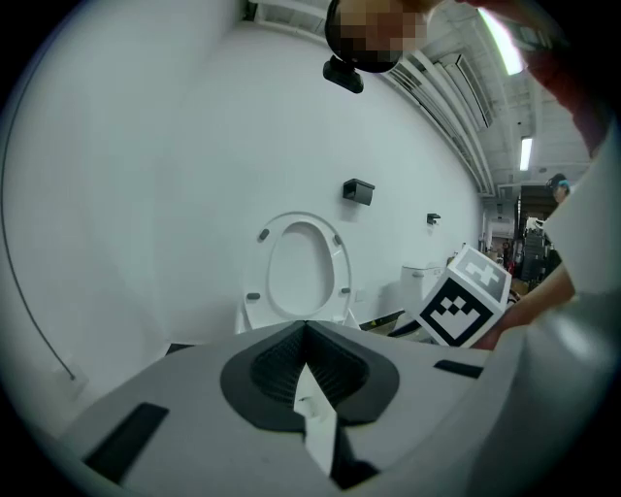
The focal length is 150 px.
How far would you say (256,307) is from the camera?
396 mm

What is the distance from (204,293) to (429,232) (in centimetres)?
200.0

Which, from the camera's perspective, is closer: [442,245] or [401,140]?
[401,140]

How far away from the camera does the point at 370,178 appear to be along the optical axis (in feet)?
3.102

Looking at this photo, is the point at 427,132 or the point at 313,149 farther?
the point at 427,132

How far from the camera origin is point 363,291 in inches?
39.96

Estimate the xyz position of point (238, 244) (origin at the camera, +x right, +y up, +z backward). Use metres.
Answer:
(-0.352, 0.022, -0.679)

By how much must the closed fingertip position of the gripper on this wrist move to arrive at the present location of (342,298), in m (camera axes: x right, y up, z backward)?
(0.107, -0.125, -0.390)

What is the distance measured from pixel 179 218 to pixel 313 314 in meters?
0.739

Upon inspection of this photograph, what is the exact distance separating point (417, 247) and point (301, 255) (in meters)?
1.336

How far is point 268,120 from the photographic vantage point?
2.130 feet

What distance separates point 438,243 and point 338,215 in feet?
4.895

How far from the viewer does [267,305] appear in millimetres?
409

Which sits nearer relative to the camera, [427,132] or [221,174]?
[221,174]

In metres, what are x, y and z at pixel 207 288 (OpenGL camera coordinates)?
(-0.514, -0.202, -0.634)

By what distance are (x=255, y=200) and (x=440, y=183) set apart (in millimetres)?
2127

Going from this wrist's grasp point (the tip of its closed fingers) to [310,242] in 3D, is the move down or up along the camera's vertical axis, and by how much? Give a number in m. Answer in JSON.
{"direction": "up", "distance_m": 0.076}

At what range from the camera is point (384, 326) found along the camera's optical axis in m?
1.111

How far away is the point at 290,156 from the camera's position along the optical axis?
72.7 cm

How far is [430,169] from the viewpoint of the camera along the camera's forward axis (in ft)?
4.223

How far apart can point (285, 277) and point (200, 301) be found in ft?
1.772

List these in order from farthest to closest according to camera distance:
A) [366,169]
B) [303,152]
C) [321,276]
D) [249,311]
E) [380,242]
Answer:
[380,242] > [366,169] > [303,152] > [321,276] > [249,311]

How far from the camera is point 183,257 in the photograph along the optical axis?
579 mm

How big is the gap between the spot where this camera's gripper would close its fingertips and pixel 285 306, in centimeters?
35.3

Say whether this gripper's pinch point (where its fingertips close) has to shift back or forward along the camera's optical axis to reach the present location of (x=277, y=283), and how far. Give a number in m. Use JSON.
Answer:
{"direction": "forward", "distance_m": 0.329}

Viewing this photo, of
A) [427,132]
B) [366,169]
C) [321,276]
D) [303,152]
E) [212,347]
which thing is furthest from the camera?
[427,132]

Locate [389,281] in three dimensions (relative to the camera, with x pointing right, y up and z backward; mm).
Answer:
(665, -279, -1117)
